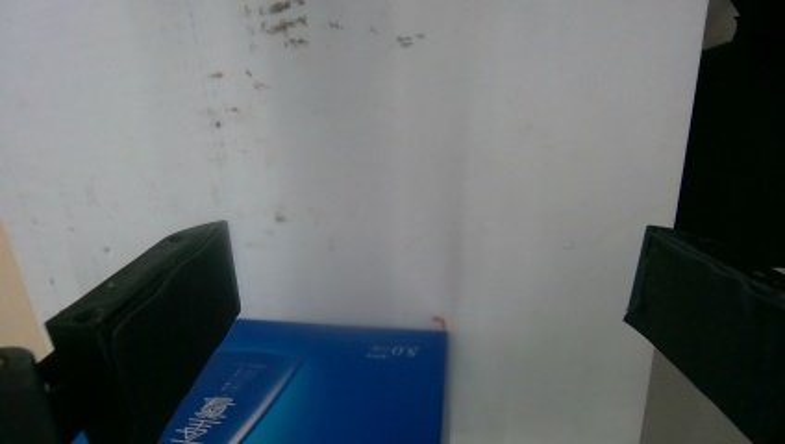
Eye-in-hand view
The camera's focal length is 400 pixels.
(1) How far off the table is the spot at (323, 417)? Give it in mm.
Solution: about 93 millimetres
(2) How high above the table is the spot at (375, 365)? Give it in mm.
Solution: about 48 millimetres
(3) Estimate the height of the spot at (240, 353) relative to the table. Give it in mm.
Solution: about 45 millimetres
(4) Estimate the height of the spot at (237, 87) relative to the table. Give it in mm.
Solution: about 0 millimetres
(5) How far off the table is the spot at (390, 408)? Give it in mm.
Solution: about 81 millimetres
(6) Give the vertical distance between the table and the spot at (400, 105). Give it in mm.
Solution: about 0 millimetres
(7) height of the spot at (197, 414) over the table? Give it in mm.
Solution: about 101 millimetres
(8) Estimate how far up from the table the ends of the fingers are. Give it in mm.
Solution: about 151 millimetres
